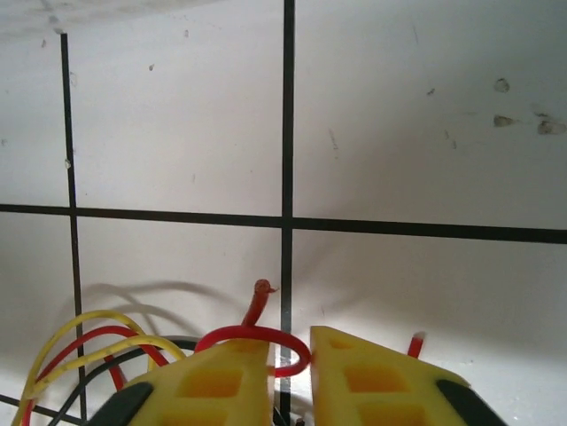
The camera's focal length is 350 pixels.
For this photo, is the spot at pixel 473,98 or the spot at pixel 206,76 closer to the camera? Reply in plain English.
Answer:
The spot at pixel 473,98 is nearer the lens.
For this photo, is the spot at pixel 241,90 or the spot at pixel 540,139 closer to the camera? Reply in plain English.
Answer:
The spot at pixel 540,139 is nearer the lens.
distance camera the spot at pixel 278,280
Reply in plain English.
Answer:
The camera is 4.9 in from the spot at pixel 278,280.
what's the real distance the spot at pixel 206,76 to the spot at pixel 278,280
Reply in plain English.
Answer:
Just about 3.0 in.
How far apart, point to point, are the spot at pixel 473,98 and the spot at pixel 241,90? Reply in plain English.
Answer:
I'd say 2.9 in.
